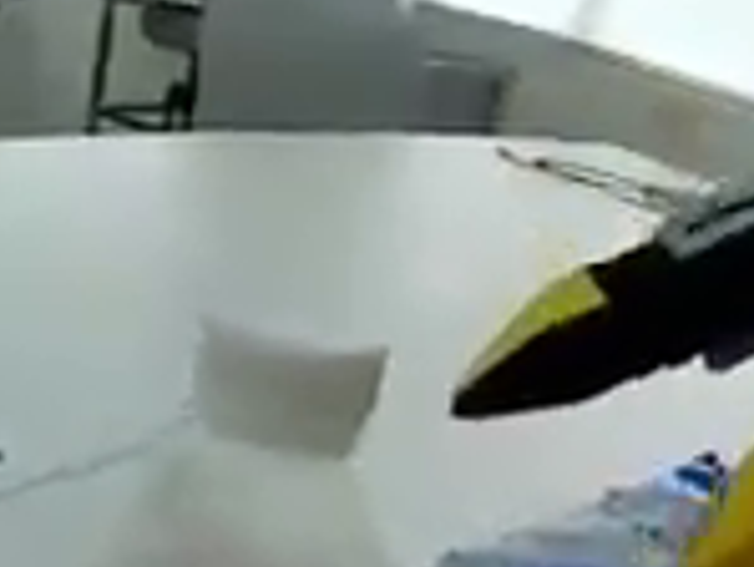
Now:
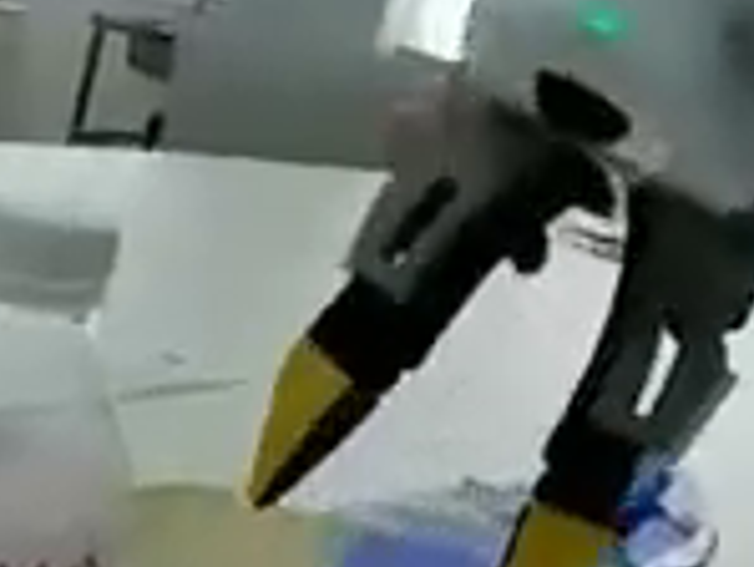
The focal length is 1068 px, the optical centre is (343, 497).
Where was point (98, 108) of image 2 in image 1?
[116, 83]
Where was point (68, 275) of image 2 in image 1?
[328, 412]
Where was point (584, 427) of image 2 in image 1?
moved
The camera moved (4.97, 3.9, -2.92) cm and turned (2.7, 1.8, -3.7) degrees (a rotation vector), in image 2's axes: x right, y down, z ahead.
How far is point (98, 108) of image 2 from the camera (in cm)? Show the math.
In image 1: (116, 83)
Lens distortion: too large to triangulate
Depth by eye ≈ 320.9 cm
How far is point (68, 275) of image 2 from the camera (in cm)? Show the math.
In image 1: (328, 412)
Lens distortion: too large to triangulate
Depth by eye ≈ 20.9 cm
